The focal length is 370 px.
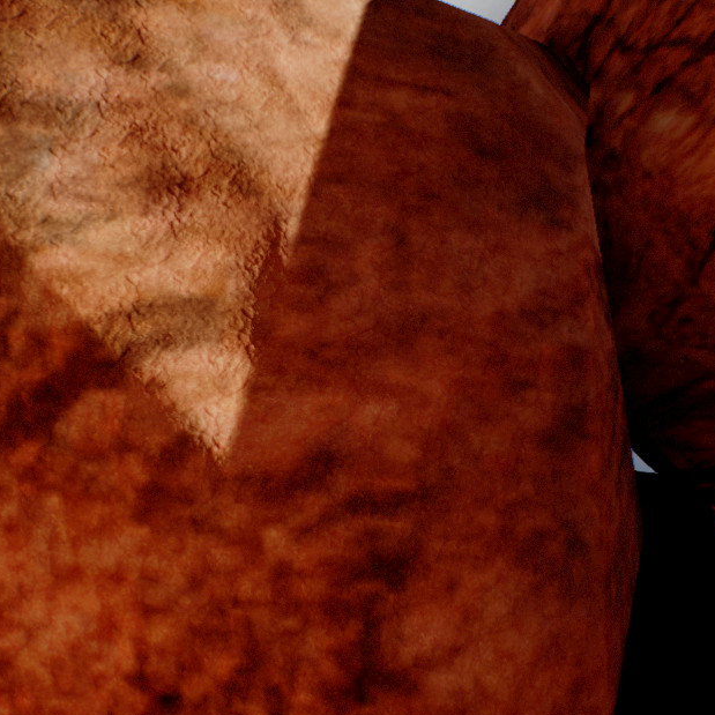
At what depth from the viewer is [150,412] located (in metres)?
1.62

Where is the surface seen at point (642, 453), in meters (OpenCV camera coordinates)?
(17.61, 5.90, 22.49)

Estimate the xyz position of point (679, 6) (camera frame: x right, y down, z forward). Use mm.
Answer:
(3066, -3339, 3494)

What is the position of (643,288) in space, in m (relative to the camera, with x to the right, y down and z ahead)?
(3.41, -0.83, 4.36)

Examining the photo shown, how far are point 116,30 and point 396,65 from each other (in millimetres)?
1491

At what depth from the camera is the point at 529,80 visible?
2390 mm

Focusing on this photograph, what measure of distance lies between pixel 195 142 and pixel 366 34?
126cm

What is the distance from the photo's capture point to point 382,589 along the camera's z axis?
5.47ft

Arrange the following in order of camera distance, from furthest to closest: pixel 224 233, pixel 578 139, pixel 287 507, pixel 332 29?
pixel 578 139, pixel 332 29, pixel 224 233, pixel 287 507

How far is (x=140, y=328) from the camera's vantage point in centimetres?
165

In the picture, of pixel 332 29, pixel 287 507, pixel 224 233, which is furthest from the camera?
pixel 332 29

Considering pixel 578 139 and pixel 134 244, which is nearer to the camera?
pixel 134 244

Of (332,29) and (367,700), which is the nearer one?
(367,700)

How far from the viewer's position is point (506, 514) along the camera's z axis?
73.9 inches

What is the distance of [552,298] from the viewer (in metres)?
2.12

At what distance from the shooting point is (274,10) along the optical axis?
2.11 metres

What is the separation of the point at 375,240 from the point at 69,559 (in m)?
2.09

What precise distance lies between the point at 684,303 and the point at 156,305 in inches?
200

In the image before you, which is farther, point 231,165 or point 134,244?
point 231,165

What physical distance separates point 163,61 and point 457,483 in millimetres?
2607

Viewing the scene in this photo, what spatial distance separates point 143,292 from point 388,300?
1149mm

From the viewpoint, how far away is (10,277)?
163 centimetres

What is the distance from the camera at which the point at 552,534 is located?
76.1 inches
